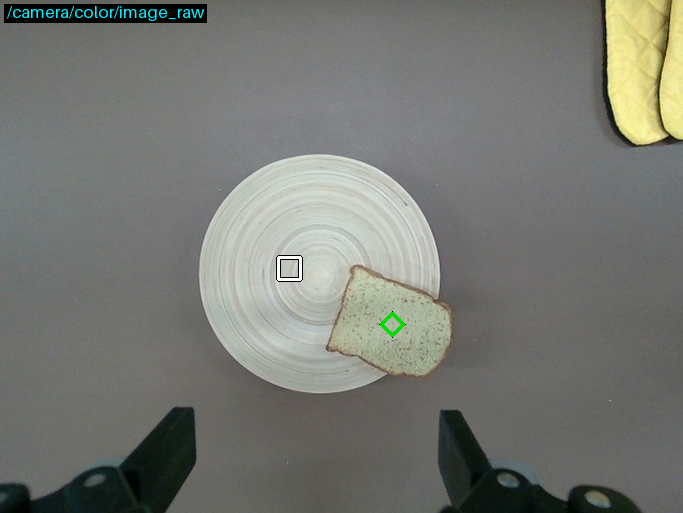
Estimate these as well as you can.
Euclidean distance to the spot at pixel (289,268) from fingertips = 38.6 cm
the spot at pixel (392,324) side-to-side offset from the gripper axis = right: 6.8 cm
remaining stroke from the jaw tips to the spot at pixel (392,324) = 34.1 cm
